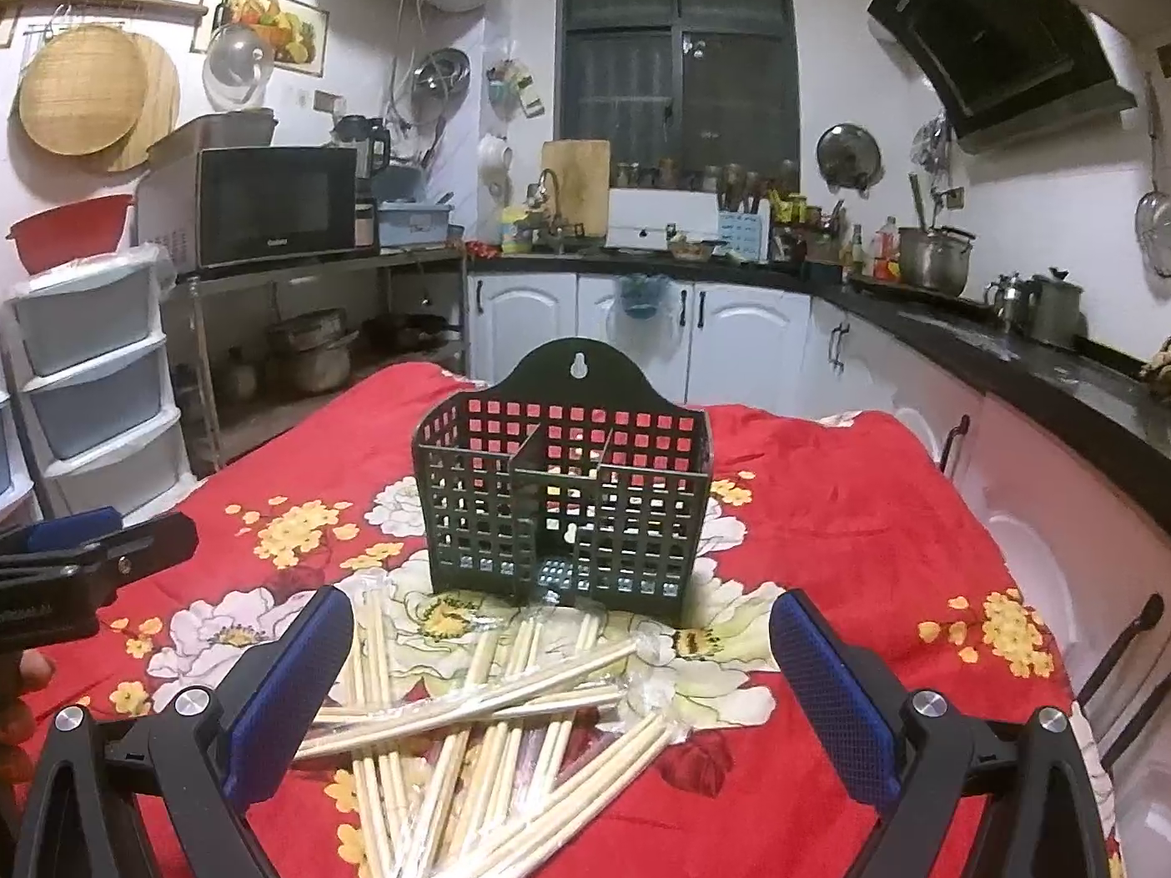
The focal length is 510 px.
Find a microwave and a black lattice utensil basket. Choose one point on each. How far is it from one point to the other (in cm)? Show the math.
Microwave: at (231, 208), depth ~ 80.5 cm
Black lattice utensil basket: at (565, 479), depth ~ 28.8 cm
Gap in the image plane ~ 85.8 cm
Depth gap = 80.5 - 28.8 = 51.7 cm
Distance = sqrt(gap in the image plane**2 + depth gap**2) = sqrt(85.8**2 + 51.7**2) = 100.2 cm
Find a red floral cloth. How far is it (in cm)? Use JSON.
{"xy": [703, 874], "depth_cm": 15.4}
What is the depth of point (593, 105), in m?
2.096
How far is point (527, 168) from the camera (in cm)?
213.2
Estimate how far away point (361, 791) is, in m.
0.184
